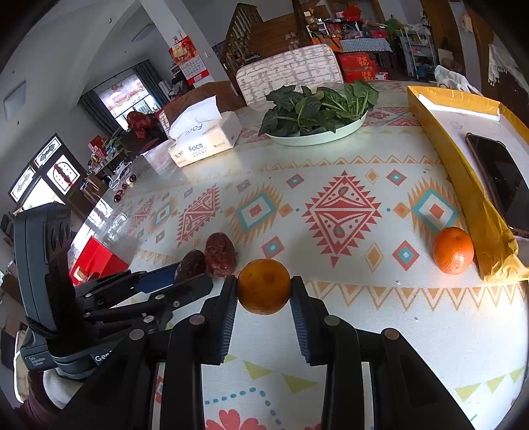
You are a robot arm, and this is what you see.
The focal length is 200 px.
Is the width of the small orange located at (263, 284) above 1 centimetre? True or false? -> True
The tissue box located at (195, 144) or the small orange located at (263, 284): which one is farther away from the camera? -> The tissue box
